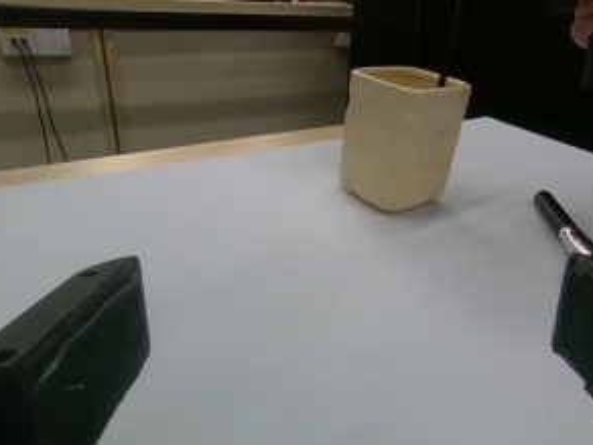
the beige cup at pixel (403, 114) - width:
9.4 centimeters.
